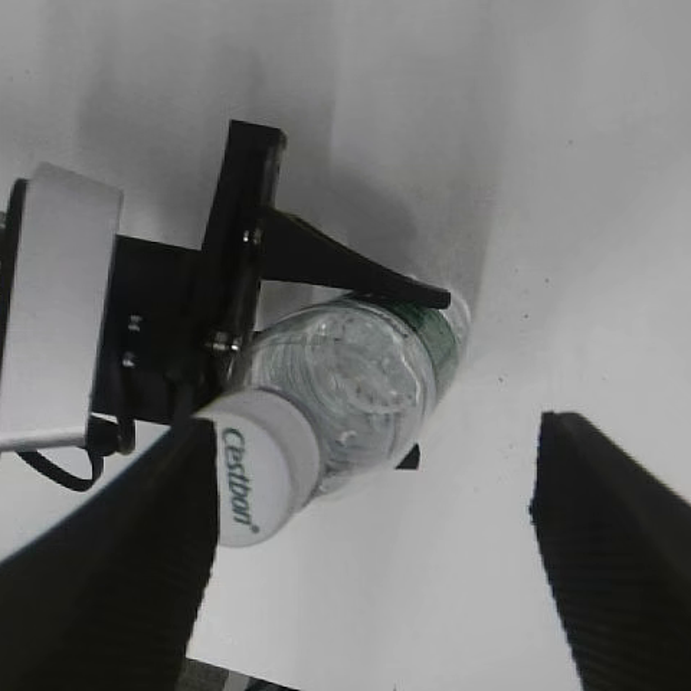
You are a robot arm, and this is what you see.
The gripper tips — how far from the white cap in mm? Number only.
32

What is the projected distance from the fingertips to the bottle along the approach direction in mm? Number only.
75

What left-right shift would put the TCP in line with the bottle in mm? Number only. Use signs: + is left.
10

